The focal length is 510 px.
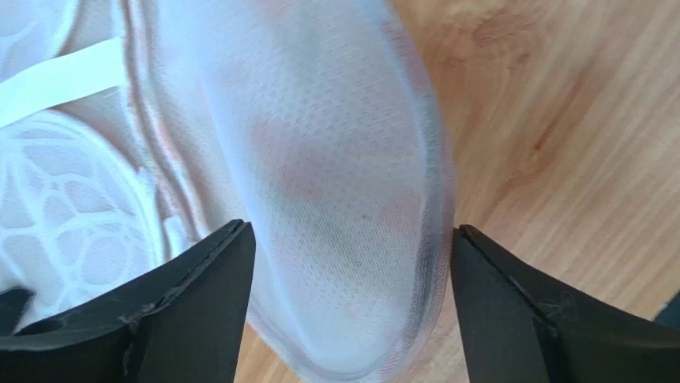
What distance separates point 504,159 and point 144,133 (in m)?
0.176

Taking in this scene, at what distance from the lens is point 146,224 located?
0.262 m

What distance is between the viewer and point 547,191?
7.92 inches

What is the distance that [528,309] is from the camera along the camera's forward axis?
0.084m

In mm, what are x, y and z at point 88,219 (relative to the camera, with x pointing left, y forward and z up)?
(137, 281, -15)

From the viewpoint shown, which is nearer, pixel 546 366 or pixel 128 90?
pixel 546 366

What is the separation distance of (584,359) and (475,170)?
0.509ft

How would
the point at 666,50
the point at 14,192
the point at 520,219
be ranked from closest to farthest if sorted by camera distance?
the point at 666,50 → the point at 520,219 → the point at 14,192

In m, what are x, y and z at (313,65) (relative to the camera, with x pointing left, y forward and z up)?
(0.010, 0.200, 0.049)

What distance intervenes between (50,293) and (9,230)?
0.044 metres

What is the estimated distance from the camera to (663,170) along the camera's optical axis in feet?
0.602

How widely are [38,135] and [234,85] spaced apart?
130 mm

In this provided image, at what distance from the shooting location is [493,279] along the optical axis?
0.102 meters

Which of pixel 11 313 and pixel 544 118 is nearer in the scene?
pixel 544 118

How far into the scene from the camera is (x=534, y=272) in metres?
0.103

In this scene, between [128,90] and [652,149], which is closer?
[652,149]

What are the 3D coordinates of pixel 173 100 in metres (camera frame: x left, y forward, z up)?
(0.084, 0.257, 0.046)

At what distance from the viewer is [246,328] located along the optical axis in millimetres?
275

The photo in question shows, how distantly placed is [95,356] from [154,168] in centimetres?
21.1

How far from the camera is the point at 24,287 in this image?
31.4cm

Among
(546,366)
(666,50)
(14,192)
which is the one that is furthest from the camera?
(14,192)

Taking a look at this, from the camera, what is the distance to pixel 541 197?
0.664 ft

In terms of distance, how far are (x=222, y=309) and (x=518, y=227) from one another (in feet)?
0.447
